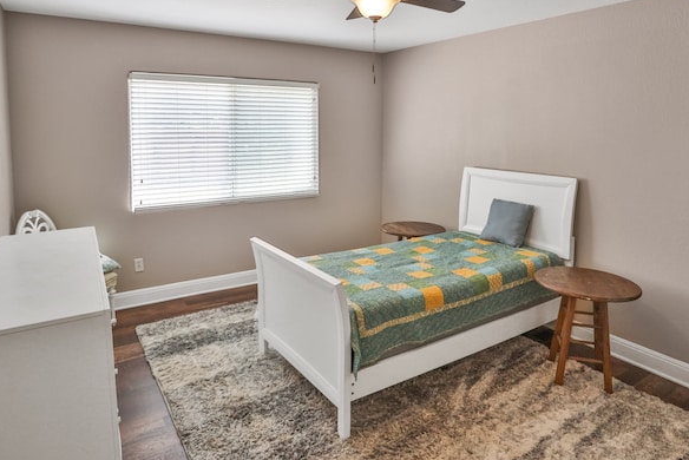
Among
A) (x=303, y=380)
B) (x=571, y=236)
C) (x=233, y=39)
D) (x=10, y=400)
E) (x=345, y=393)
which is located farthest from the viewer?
(x=233, y=39)

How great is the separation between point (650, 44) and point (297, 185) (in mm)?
3194

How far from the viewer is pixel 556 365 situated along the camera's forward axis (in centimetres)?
310

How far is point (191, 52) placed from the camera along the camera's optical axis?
4043 millimetres

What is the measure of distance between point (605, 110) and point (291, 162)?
9.33ft

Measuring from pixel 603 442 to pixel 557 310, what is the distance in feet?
4.05

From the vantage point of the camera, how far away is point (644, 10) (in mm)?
2910

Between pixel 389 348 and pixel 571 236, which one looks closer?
pixel 389 348

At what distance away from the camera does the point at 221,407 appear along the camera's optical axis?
8.63 feet

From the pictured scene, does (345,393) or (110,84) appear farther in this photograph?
(110,84)

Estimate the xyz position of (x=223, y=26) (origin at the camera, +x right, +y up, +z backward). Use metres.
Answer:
(-1.00, 1.68, -3.82)

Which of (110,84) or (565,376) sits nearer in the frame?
(565,376)

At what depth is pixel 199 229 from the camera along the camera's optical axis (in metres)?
4.34

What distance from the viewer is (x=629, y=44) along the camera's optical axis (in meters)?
3.01

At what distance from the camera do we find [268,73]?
447 centimetres

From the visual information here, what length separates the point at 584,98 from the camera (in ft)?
10.8

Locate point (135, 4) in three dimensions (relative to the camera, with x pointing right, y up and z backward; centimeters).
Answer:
(-143, 154, -315)

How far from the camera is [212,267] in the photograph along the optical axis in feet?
14.7

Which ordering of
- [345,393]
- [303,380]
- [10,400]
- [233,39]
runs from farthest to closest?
[233,39] > [303,380] > [345,393] > [10,400]

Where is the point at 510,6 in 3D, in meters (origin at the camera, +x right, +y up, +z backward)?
(1.13, 1.52, -3.12)

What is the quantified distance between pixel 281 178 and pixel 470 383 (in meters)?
2.78

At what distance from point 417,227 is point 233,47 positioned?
2.40 meters

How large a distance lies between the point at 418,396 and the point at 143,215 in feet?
9.15
